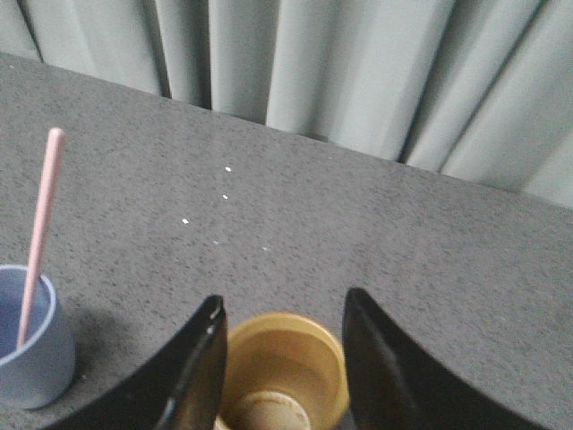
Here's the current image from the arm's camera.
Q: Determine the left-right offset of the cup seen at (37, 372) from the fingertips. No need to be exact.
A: For the cup seen at (37, 372): 17 cm left.
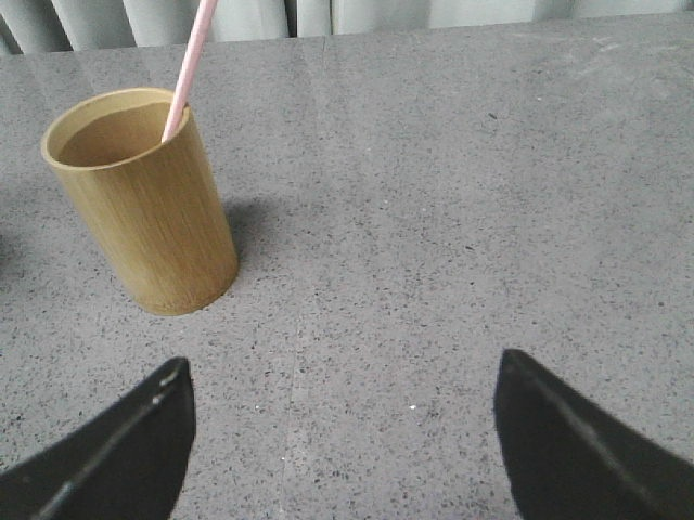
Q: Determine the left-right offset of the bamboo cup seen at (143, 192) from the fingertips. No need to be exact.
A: For the bamboo cup seen at (143, 192): 11 cm left.
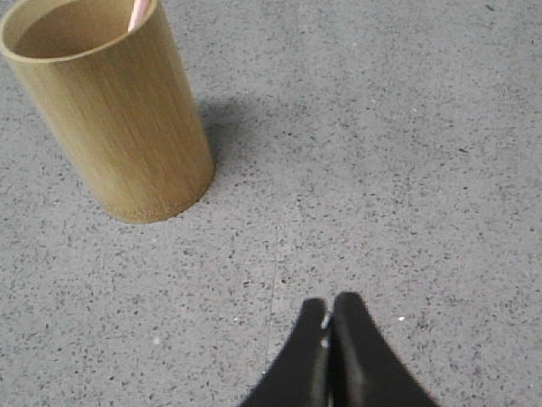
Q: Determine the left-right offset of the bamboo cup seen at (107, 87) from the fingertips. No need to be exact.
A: For the bamboo cup seen at (107, 87): 11 cm left.
